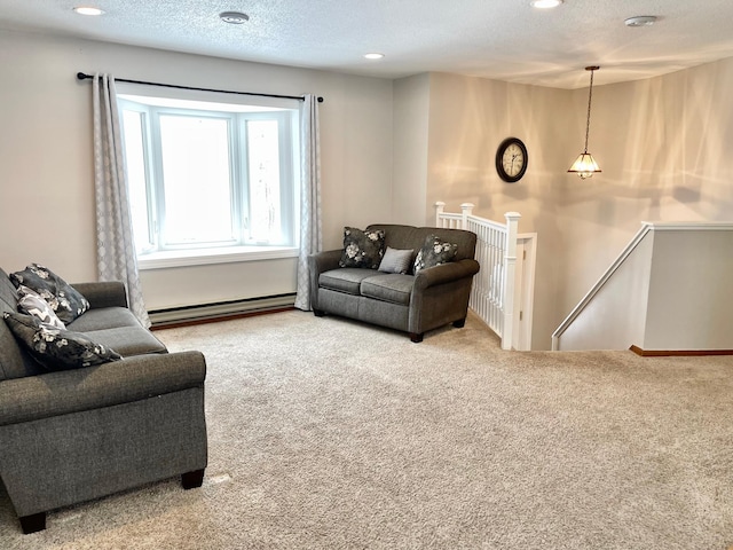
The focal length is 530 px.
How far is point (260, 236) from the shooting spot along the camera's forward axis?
5.72m

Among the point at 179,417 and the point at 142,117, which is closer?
the point at 179,417

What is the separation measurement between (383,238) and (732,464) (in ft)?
11.4

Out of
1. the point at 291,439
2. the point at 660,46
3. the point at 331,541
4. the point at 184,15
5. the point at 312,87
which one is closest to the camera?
the point at 331,541

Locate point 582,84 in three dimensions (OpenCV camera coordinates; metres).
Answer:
(2.45, -2.16, 5.98)

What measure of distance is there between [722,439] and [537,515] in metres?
1.36

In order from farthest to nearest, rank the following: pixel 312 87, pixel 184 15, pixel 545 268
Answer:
pixel 545 268
pixel 312 87
pixel 184 15

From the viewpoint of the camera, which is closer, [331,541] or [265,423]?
[331,541]

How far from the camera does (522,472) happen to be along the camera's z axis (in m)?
2.49

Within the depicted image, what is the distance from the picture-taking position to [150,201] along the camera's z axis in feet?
16.7

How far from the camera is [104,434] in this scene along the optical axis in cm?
208

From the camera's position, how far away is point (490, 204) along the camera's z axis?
6.03m

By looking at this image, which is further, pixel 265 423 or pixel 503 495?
pixel 265 423

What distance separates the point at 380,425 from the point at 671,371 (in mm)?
2253

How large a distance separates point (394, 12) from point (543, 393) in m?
2.66

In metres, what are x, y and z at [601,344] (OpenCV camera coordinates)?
(2.13, 0.63, 4.77)

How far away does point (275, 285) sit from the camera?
18.1 ft

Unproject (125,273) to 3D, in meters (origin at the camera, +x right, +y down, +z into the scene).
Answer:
(-2.07, -0.01, 4.52)

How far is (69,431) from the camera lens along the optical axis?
79.0 inches

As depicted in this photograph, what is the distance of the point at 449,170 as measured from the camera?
5.66 meters

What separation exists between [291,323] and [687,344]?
3344mm

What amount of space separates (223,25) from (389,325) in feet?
8.73

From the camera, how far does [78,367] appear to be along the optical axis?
6.75ft
